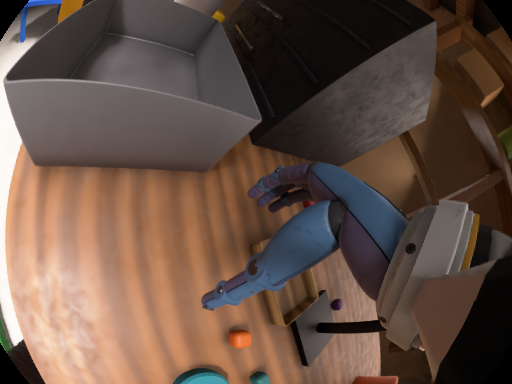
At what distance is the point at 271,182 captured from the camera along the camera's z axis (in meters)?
0.19

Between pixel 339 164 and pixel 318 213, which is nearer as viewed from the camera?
pixel 318 213

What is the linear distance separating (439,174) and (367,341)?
4.167 feet

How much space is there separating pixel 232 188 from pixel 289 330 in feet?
1.06

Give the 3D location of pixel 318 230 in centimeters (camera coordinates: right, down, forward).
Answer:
(3.0, 1.8, 8.0)

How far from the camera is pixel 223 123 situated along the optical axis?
20.2 cm

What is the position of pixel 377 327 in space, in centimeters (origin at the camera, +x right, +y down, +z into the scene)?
(23.8, 26.5, 22.0)

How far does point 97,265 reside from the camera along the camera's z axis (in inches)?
5.74

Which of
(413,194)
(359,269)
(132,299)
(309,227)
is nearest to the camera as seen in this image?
(359,269)

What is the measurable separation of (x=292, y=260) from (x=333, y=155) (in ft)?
2.24

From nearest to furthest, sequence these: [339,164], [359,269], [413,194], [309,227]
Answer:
[359,269]
[309,227]
[339,164]
[413,194]

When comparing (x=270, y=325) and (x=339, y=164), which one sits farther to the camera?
(x=339, y=164)

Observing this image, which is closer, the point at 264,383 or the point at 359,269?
the point at 359,269

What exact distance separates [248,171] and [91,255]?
34.0 centimetres

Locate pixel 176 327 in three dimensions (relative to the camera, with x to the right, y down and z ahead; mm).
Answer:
(-108, 185, 178)

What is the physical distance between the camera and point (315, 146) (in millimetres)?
552

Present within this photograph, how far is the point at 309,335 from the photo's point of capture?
297mm

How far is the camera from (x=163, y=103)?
142mm

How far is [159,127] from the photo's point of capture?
0.17m

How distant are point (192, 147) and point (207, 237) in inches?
5.54

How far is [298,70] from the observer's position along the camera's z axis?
0.34 meters

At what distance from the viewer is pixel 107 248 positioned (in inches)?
6.46

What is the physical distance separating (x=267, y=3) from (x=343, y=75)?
50.5 centimetres
